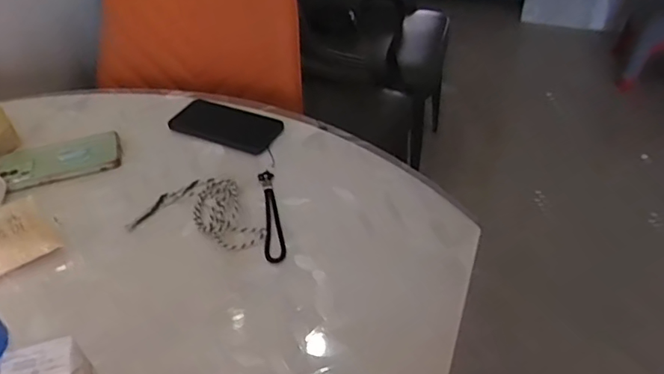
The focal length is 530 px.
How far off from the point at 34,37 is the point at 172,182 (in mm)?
450

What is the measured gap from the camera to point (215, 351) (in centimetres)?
50.9

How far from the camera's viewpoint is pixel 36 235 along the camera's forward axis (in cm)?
58.7

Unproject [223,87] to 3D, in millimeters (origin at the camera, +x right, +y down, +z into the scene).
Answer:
(-189, -173, 918)

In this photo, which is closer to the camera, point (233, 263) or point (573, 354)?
point (233, 263)

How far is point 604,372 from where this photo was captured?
123.0 cm

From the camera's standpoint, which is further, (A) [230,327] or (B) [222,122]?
(B) [222,122]

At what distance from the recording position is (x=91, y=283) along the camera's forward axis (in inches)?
22.44

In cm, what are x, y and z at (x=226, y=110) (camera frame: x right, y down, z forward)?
(-15.5, -11.2, 77.5)

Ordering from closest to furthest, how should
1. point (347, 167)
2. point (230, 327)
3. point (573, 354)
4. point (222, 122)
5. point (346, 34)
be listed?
point (230, 327) < point (347, 167) < point (222, 122) < point (573, 354) < point (346, 34)

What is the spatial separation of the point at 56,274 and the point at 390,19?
1.097 meters

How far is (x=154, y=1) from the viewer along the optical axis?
2.935ft

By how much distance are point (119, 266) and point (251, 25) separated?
45.1 cm

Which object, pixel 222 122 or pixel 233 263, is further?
pixel 222 122

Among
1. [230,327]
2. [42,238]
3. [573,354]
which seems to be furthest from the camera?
[573,354]

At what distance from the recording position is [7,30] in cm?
86.2

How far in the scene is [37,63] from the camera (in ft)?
2.945

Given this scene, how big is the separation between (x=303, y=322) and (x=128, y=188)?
30.3 cm

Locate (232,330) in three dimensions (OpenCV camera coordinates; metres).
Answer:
(-0.098, 0.141, 0.521)

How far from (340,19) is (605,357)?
1064mm

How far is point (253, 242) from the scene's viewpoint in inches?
23.28

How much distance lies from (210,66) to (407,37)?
2.145ft

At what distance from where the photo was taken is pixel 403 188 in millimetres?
653
